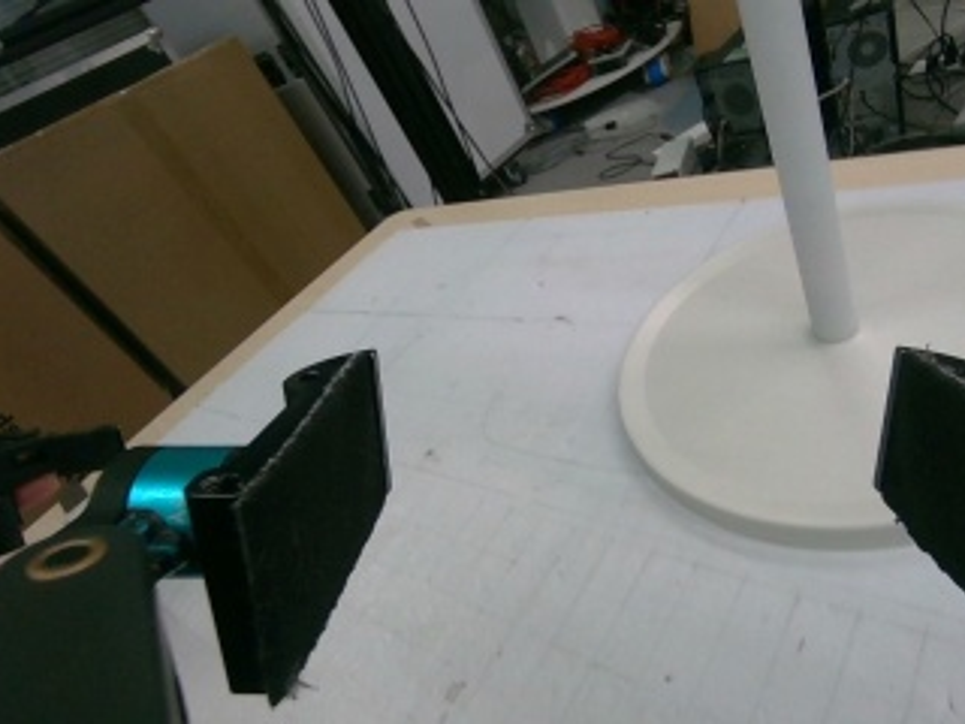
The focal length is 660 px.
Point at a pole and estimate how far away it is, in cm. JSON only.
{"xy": [803, 167], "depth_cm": 23.8}
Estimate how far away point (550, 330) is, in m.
0.414
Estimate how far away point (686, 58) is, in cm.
278.3
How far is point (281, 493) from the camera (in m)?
0.073
